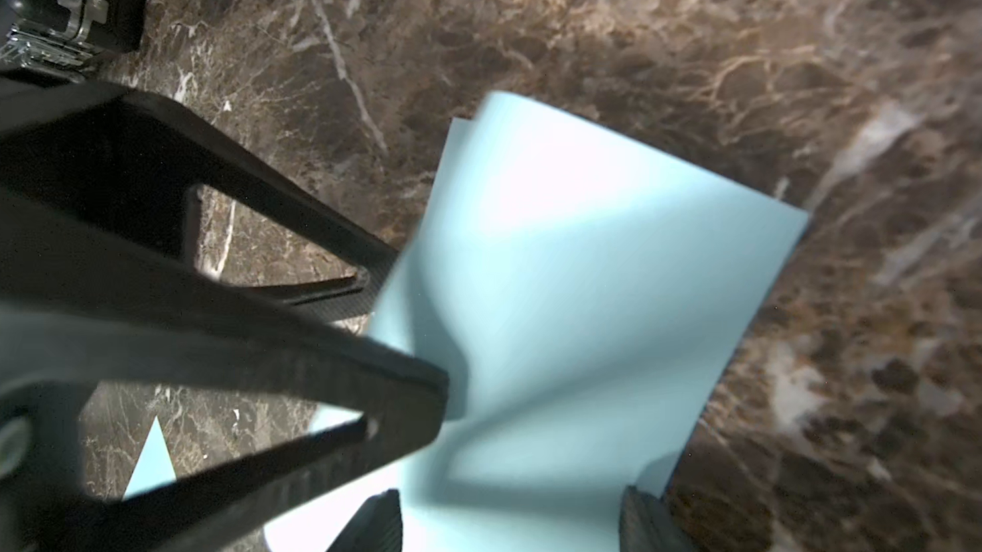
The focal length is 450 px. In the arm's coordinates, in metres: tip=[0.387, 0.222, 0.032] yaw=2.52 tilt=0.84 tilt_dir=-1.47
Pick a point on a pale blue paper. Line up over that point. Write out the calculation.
Pale blue paper: at (588, 269)
Where the gripper would land: (538, 494)
Error right in the image ~ 0.015 m
Error up in the image ~ 0.049 m
Image right, in the arm's axes = (cos(yaw), sin(yaw)) = (cos(2.52), sin(2.52)) = (-0.813, 0.582)
Image up, in the arm's axes = (-sin(yaw), cos(yaw)) = (-0.582, -0.813)
Move = error right * image right + error up * image up = 0.015 * (-0.813, 0.582) + 0.049 * (-0.582, -0.813) = (-0.041, -0.031) m
Goal = tip + move = (0.387, 0.222) + (-0.041, -0.031) = (0.346, 0.191) m
Distance to move = sqrt((-0.041)**2 + (-0.031)**2) = 0.051 m
Already lined up (within 0.02 m)? 0.051 >= 0.02, so no
